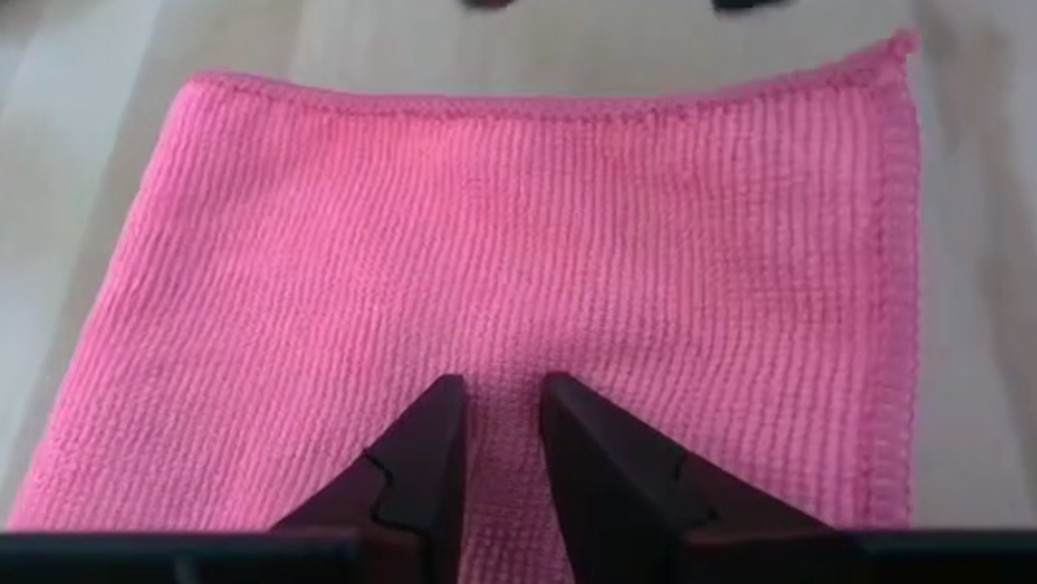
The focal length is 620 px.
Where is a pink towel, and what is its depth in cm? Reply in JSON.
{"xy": [657, 246], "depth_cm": 11.6}
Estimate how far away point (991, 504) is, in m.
0.092
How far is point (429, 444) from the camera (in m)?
0.077
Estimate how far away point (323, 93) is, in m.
0.144
